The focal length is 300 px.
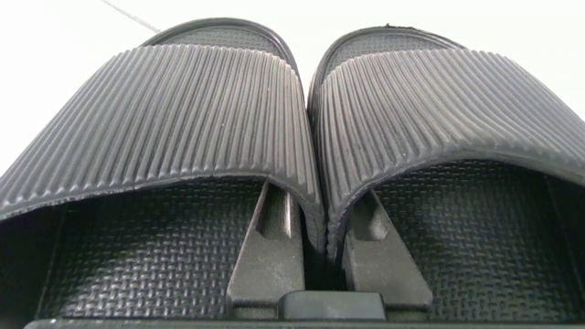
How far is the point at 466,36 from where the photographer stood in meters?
0.30

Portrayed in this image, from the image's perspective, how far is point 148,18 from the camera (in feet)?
1.10

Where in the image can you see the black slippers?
(183, 119)

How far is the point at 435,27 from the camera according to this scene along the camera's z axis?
30.8 centimetres

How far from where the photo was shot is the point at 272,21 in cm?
31.9
